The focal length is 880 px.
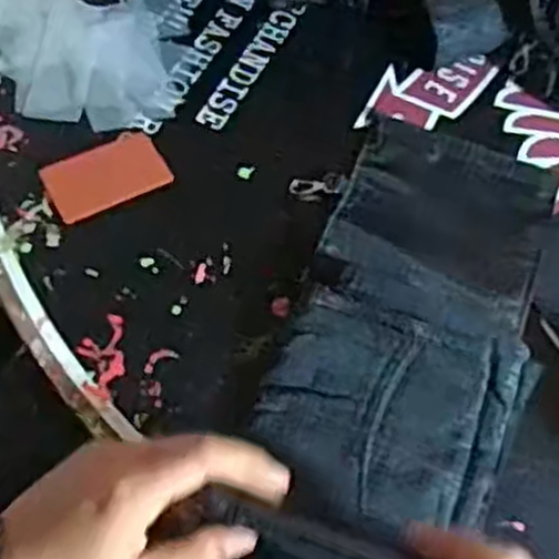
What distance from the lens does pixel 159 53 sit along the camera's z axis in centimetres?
69.2

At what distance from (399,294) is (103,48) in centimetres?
31.7

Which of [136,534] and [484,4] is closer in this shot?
[136,534]

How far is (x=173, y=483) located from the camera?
0.417 m

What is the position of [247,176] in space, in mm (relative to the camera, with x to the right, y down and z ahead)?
(-23, -75, 637)

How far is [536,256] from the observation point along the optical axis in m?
0.627

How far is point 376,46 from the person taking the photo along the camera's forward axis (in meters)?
0.717

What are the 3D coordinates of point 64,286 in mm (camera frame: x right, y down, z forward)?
(-143, 5, 577)

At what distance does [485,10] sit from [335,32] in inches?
4.65

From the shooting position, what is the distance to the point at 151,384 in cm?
54.6

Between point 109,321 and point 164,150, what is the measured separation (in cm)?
14.6

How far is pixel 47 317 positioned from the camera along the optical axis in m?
0.560

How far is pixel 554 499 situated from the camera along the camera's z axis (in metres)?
0.543

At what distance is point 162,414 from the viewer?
1.758 ft

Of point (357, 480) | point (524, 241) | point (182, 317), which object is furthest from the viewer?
point (524, 241)

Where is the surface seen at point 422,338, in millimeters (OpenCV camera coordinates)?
(86, 35, 549)

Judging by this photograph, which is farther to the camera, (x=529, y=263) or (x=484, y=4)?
(x=484, y=4)

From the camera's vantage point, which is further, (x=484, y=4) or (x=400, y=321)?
(x=484, y=4)

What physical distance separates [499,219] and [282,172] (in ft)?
0.515

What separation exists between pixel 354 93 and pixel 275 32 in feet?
0.288

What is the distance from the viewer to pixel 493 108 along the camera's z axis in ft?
2.300

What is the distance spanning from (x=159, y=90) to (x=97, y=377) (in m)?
0.245

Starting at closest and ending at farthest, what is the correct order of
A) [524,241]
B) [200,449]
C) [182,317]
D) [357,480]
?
[200,449], [357,480], [182,317], [524,241]
